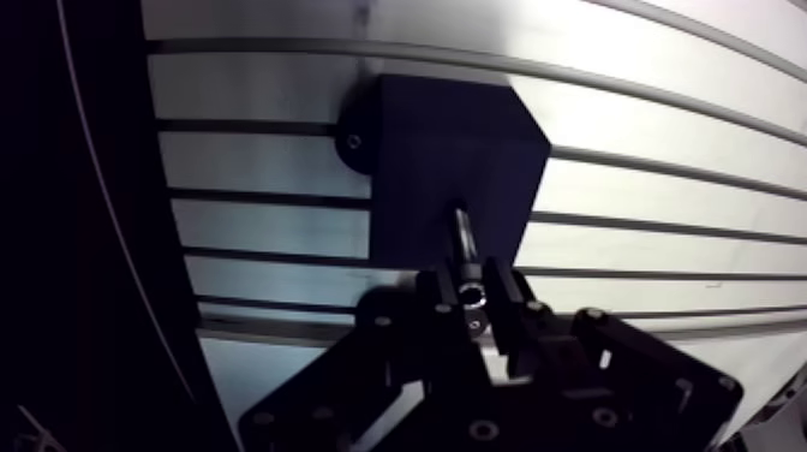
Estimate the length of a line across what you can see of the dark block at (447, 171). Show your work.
Real size ≈ 7.5 cm
Endpoints: (373, 172), (543, 170)
Apparent size = √((543 - 373)² + (172 - 170)²) = 170 px
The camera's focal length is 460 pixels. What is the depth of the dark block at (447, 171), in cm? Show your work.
Depth = focal length · real size / apparent size = 460 · 7.5 / 170 = 20.3 cm
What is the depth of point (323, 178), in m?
0.278
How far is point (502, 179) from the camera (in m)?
0.198
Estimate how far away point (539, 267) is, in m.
0.331
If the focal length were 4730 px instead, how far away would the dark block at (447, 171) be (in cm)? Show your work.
Depth = focal length · real size / apparent size = 4730 · 7.5 / 170 = 208.7 cm
